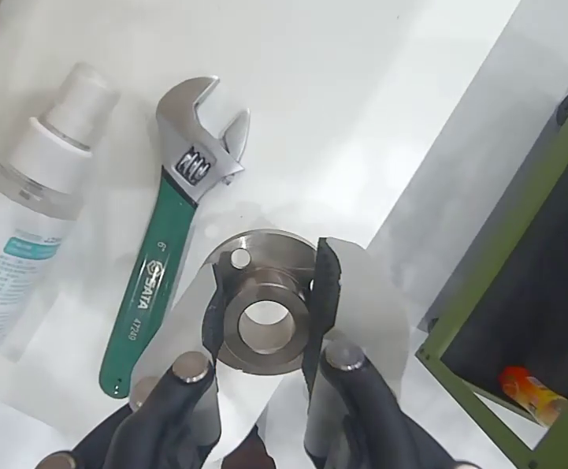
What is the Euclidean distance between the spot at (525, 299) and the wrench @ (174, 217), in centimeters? ~76.9 cm
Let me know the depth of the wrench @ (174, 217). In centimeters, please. ~16.8 cm
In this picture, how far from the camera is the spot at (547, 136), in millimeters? ~785 mm
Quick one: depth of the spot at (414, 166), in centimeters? ~17.5 cm
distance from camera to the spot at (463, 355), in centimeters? ~72.7 cm
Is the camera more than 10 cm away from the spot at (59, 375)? Yes
